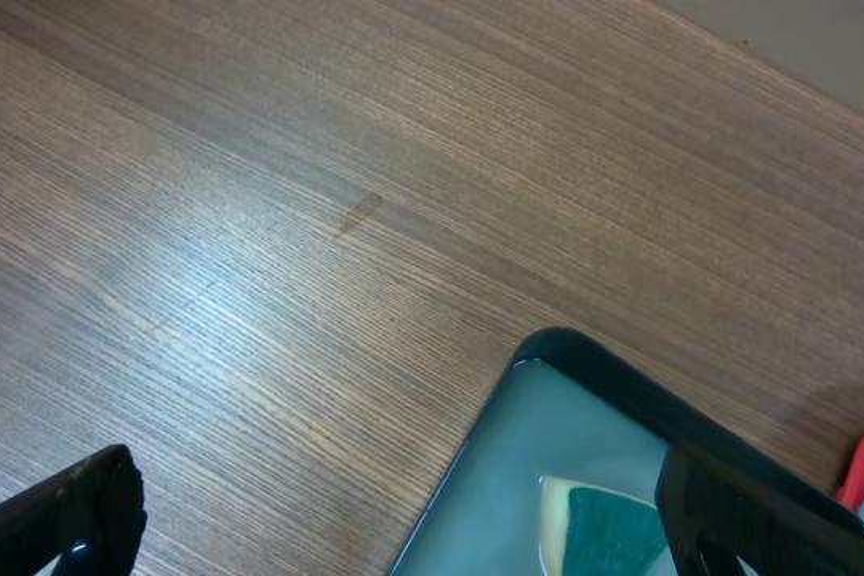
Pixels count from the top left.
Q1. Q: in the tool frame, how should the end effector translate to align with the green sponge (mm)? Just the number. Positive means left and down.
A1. [-89, 125]

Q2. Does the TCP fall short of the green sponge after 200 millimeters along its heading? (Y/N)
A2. N.

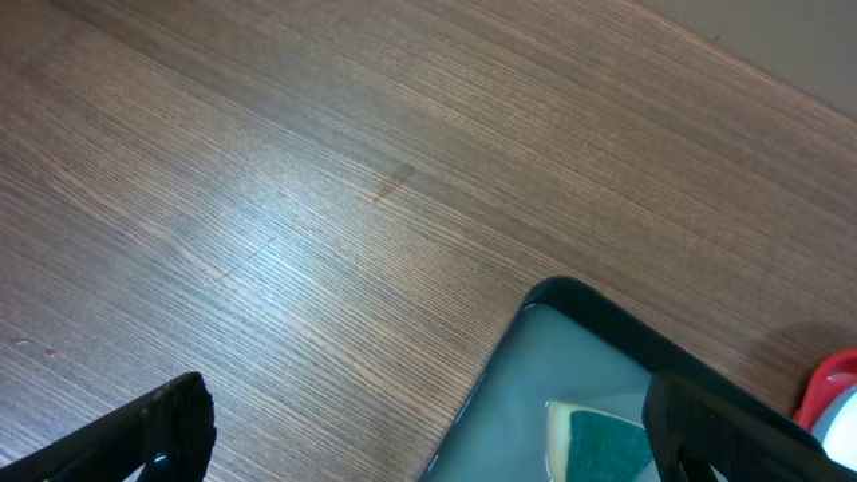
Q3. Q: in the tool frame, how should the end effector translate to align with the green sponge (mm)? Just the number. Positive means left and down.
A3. [-89, 125]

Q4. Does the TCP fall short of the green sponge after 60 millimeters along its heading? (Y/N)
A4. Y.

